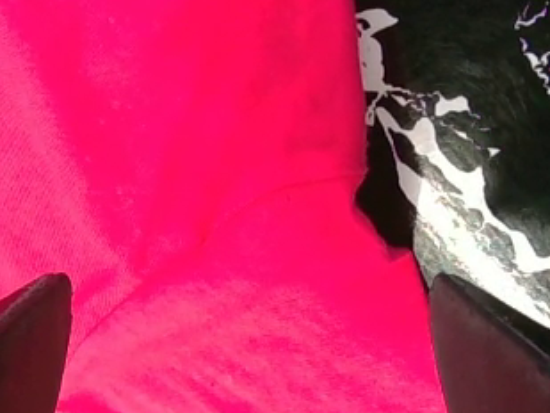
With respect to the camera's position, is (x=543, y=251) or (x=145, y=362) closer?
(x=543, y=251)

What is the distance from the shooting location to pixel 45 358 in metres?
0.130

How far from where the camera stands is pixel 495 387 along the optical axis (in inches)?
4.39

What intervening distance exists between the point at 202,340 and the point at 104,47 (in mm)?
89

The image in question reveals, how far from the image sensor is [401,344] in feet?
0.601

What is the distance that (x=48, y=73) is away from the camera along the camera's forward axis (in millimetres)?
198

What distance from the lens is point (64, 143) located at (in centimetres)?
20.5

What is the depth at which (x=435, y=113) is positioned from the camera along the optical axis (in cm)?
16.2

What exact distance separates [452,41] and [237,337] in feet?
0.334

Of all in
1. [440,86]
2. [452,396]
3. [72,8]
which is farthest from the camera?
[72,8]

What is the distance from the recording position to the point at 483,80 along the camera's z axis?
0.154m

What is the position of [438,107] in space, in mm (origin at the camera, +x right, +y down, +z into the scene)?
(38, -23, 161)

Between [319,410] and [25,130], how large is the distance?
121mm

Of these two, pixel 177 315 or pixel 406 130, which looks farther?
pixel 177 315

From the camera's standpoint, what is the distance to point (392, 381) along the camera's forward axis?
188 millimetres

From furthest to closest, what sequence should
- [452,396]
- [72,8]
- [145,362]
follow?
[145,362]
[72,8]
[452,396]

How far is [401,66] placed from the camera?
16.1 cm

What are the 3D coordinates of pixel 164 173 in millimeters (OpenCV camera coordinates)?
(-31, -9, 196)

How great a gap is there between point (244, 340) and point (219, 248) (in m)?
0.030

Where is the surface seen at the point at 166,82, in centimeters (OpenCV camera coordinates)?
(-2.9, -3.3, 18.3)

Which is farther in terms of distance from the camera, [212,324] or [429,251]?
[212,324]

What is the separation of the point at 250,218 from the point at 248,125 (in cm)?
2.4

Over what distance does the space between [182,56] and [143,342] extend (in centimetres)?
9.1
